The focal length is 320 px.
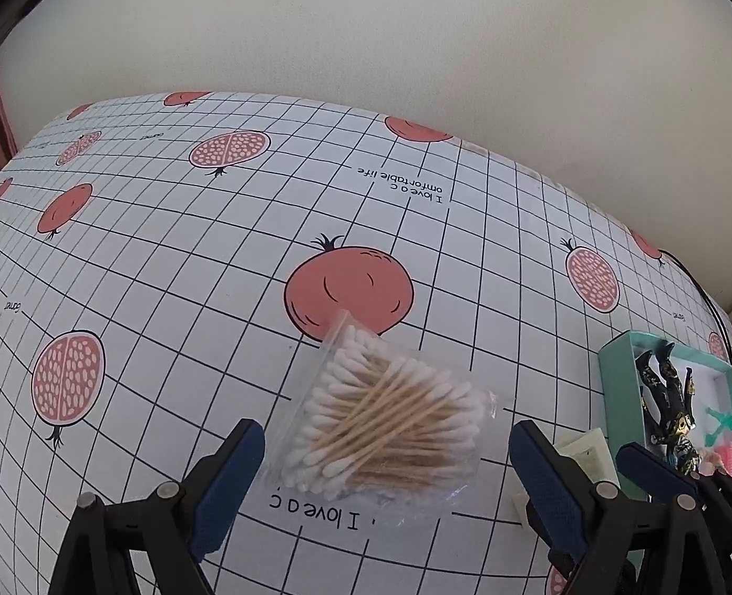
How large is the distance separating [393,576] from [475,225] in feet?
0.736

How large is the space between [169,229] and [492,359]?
222mm

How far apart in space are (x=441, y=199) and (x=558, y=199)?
13.7 centimetres

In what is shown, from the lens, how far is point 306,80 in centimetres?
35.1

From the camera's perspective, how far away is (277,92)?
37.0 cm

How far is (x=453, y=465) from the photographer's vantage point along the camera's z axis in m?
0.109

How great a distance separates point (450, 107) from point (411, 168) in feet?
0.535

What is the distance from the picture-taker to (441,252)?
0.668 ft

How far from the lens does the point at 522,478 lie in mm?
88

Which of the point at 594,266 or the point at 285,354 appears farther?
the point at 594,266

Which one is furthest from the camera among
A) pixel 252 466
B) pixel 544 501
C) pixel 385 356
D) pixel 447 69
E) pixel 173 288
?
pixel 447 69

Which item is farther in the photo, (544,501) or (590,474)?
(590,474)

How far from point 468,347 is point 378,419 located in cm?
7.6

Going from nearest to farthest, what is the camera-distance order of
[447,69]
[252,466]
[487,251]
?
[252,466], [487,251], [447,69]

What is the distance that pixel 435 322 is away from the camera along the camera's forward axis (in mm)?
174

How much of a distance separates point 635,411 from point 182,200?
33.0 centimetres

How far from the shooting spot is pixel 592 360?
0.575 feet

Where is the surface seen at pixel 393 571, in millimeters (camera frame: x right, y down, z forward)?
(10, 118, 103)

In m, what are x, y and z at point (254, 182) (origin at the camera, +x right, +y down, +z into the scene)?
(-0.083, -0.087, 0.220)

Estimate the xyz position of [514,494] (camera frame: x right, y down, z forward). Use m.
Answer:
(0.074, 0.097, 0.126)

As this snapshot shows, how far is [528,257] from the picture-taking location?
215mm

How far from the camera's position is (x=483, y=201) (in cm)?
24.3

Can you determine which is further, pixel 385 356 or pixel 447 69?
pixel 447 69
